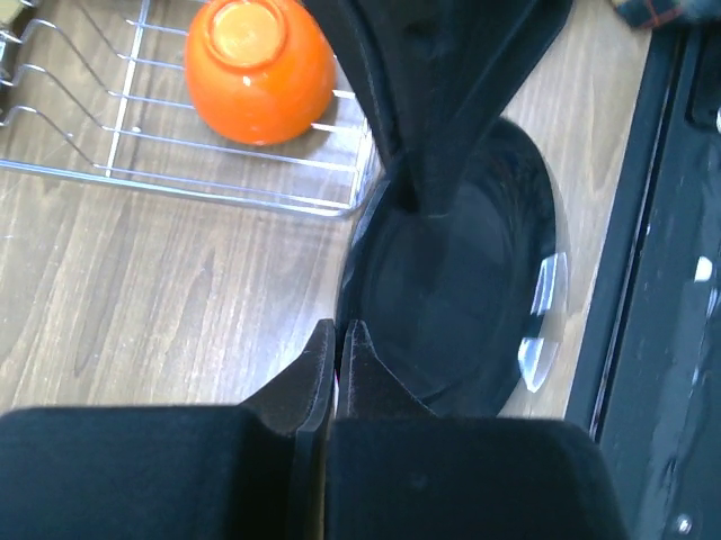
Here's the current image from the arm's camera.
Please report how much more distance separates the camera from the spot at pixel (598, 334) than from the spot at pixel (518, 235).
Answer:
6.3 inches
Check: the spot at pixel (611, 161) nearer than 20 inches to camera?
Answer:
yes
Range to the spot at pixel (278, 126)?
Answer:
12.9 inches
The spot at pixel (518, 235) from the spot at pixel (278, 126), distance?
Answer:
8.1 inches
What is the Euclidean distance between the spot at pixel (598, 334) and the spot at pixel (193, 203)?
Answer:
14.0 inches
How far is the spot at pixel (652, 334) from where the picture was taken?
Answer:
14.2 inches
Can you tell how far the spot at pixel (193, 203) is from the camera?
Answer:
14.5 inches
